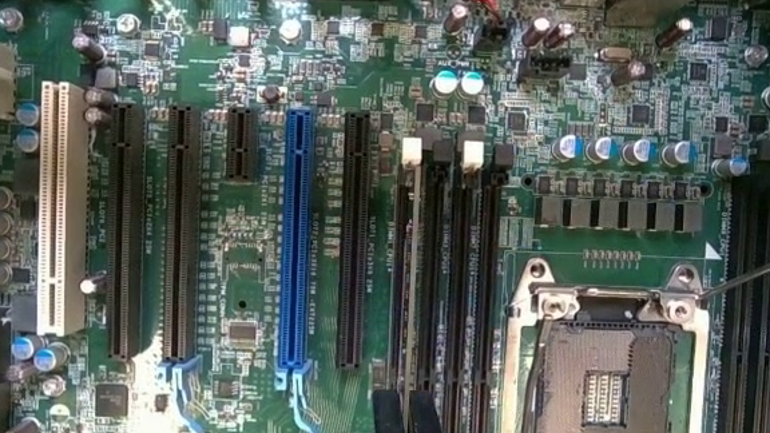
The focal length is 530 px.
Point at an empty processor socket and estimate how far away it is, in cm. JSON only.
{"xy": [603, 388], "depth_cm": 19.4}
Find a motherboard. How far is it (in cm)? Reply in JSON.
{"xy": [336, 67], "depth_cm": 19.0}
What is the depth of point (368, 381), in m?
0.19
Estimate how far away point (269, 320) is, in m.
0.19
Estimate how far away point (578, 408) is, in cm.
19.3
